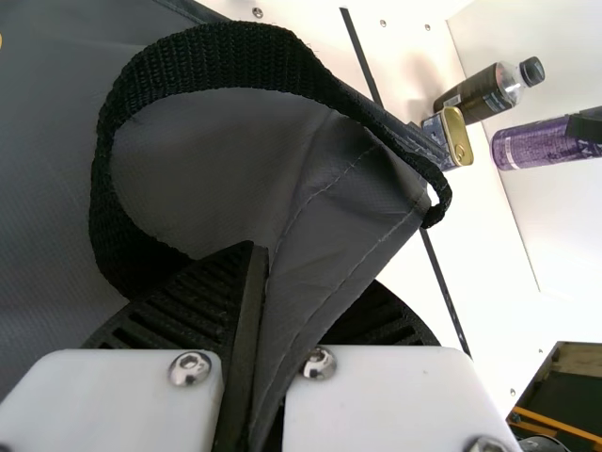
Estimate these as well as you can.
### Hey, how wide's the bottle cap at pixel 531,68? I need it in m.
0.034 m

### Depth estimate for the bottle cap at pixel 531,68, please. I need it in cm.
54.0 cm

